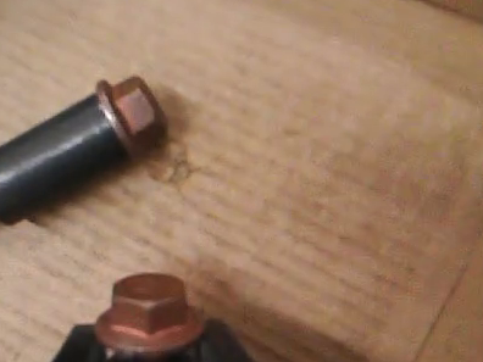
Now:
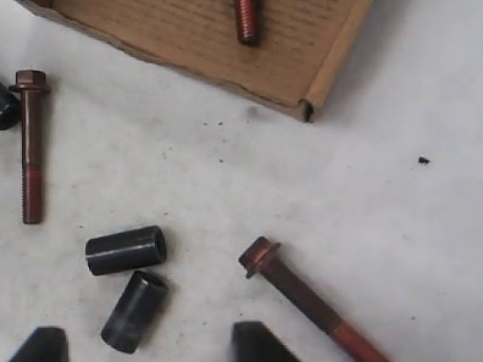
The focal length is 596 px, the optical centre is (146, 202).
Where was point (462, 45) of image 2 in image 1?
out of view
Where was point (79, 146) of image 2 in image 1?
out of view
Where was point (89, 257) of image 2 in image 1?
out of view
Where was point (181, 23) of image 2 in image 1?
out of view
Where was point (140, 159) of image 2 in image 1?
out of view
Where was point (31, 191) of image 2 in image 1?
out of view
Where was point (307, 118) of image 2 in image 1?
out of view
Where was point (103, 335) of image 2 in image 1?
out of view
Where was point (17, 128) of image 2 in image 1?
out of view
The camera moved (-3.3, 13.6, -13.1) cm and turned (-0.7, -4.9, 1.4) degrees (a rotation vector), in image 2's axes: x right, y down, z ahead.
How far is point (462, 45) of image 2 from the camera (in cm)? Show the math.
In image 1: out of view, so can't triangulate
Depth: about 24.5 cm
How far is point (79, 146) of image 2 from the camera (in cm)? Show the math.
In image 1: out of view, so can't triangulate
Depth: about 29.3 cm
